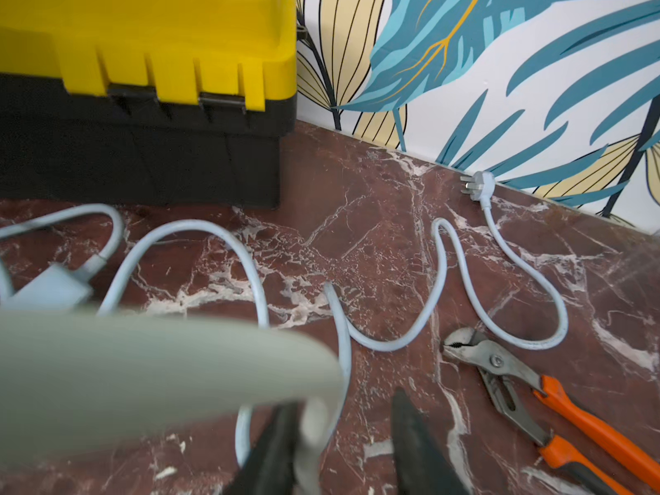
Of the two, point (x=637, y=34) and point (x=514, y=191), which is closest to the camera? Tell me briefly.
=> From the camera's viewpoint, the closer of point (x=637, y=34) and point (x=514, y=191) is point (x=637, y=34).
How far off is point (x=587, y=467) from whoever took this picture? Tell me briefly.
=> Point (x=587, y=467) has a depth from the camera of 19.5 centimetres.
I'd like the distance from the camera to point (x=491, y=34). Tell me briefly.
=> In camera coordinates, point (x=491, y=34) has a depth of 31.5 centimetres.
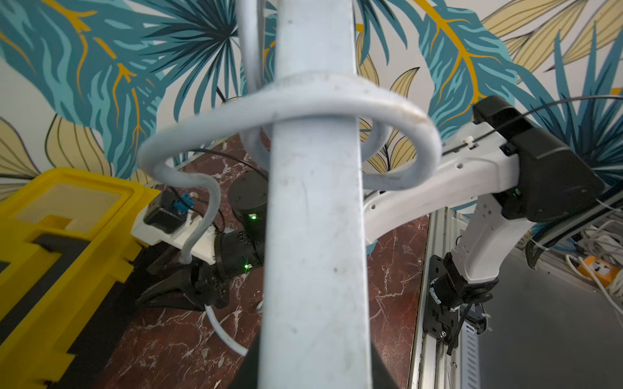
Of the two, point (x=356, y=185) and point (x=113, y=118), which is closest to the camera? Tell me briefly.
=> From the camera's viewpoint, the closer of point (x=356, y=185) and point (x=113, y=118) is point (x=356, y=185).
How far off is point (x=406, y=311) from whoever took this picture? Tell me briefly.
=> Point (x=406, y=311) has a depth from the camera of 48.9 centimetres.
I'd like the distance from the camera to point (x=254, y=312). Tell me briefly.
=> In camera coordinates, point (x=254, y=312) has a depth of 42.7 centimetres.
